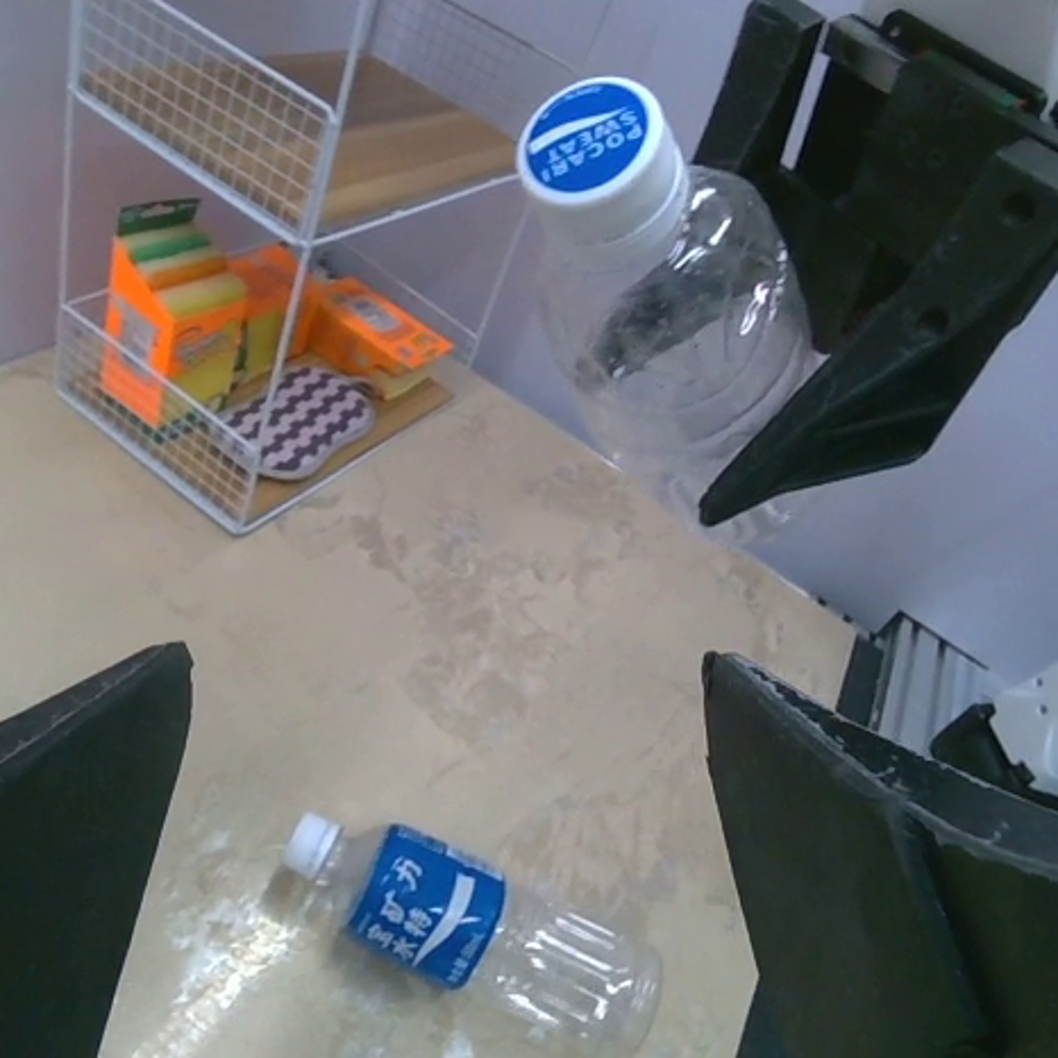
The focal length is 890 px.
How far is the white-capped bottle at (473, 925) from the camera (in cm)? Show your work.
True size ≈ 6.2 cm
Edge pixels: (443, 986), (500, 872)
Apparent size = sqrt((500 - 443)^2 + (986 - 872)^2) = 127 px
Depth = focal length * true size / apparent size = 890 * 6.2 / 127 = 43.4 cm
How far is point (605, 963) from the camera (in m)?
0.523
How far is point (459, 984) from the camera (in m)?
0.454
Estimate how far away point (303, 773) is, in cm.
54.1
